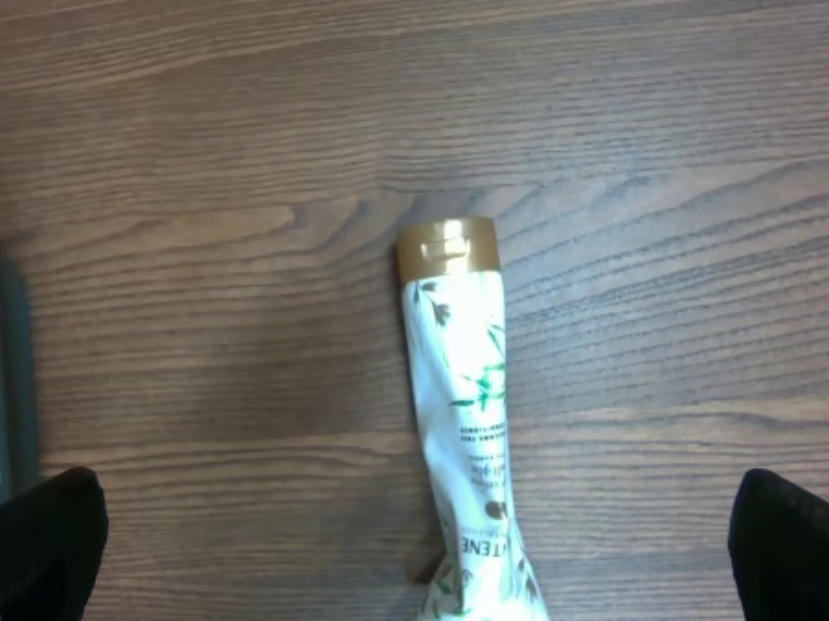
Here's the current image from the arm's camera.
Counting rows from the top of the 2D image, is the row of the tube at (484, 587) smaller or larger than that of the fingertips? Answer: Larger.
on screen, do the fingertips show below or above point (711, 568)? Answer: Above.
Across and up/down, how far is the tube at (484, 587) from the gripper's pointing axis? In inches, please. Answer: 1.3 to the right; 5.9 down
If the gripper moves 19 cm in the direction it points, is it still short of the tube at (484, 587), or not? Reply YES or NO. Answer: NO.
